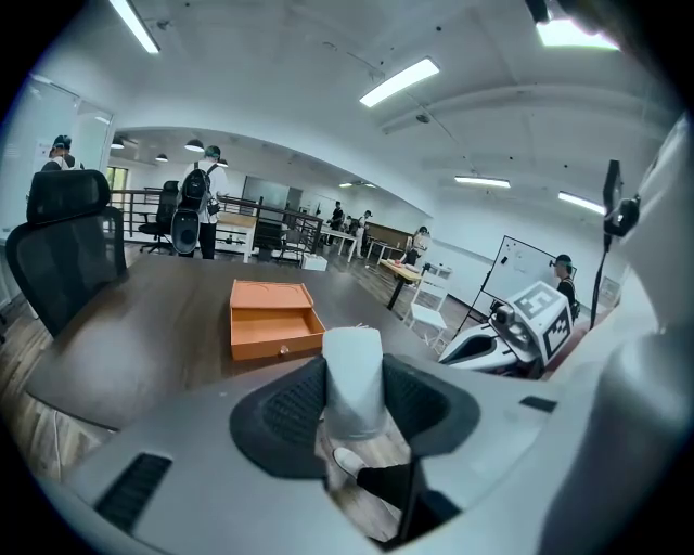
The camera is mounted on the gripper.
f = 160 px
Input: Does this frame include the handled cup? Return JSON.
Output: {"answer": false}
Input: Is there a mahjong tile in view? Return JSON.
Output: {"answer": false}
Input: Give me the depth of the spot at pixel <316, 152>. Use m. Return JSON.
Output: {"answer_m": 2.72}
Input: Camera-to-spot at pixel <396, 243> range? Use m. Return JSON.
Output: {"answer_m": 5.44}
Input: Point to any box, then give the depth in m. Return JSON.
Output: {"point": [271, 317], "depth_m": 0.48}
